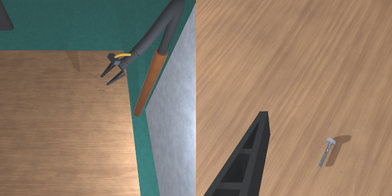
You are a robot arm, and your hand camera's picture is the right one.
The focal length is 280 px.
Q1. How far forward along the approach axis does the bolt sit relative to the gripper's fingertips? No need to be exact.
A1. Close to 2 in.

Q2. on the wrist cam picture how far up or down is the bolt from where the fingers aim
No need to be exact.
A2. The bolt is 3 in down.

